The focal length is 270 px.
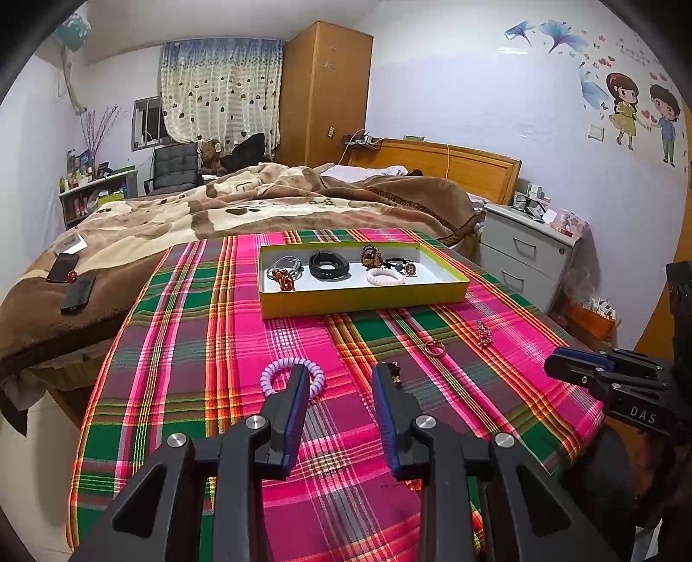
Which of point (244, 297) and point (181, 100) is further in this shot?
point (181, 100)

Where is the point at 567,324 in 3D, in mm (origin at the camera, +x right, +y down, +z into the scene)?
(1018, 102, 881)

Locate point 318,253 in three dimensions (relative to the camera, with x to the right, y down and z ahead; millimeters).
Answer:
(-38, -76, 413)

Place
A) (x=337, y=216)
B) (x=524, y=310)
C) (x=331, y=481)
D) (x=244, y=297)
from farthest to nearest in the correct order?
(x=337, y=216) > (x=524, y=310) > (x=244, y=297) > (x=331, y=481)

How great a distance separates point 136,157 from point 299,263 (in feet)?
8.780

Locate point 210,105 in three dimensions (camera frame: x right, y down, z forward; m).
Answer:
(-1.291, -1.926, 1.821)

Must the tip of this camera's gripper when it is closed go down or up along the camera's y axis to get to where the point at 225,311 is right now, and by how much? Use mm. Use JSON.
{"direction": "up", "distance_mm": 23}

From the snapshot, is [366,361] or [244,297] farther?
[244,297]

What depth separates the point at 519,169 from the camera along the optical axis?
3.369ft

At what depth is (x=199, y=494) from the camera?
0.054 m

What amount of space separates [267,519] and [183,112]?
2921 mm

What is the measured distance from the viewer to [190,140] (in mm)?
1882

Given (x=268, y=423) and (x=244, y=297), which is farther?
(x=244, y=297)

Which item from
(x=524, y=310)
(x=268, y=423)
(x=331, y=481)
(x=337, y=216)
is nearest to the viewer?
(x=268, y=423)

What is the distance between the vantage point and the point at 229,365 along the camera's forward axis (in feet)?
0.735

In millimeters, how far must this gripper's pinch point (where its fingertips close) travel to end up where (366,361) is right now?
121

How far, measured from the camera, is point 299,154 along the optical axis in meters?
2.023

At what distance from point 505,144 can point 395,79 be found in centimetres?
113.3

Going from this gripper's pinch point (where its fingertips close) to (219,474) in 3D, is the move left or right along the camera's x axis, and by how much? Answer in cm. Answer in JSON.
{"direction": "left", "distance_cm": 3.2}

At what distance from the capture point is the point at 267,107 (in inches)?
82.97

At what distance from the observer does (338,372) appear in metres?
0.233

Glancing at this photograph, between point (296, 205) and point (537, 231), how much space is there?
38.19 inches

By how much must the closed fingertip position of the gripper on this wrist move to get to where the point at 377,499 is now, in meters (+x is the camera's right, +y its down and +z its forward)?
(0.022, 0.091, 0.003)

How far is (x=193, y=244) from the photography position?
0.468 meters

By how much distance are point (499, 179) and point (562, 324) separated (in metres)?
0.807

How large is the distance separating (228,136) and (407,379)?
284.2 centimetres

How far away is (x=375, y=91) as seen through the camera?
5.807 feet
